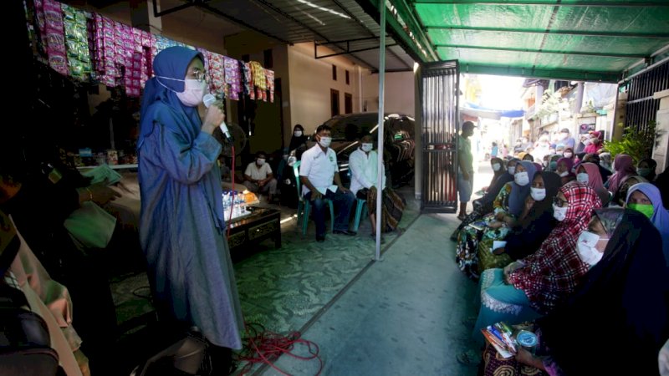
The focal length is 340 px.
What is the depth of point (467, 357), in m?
2.299
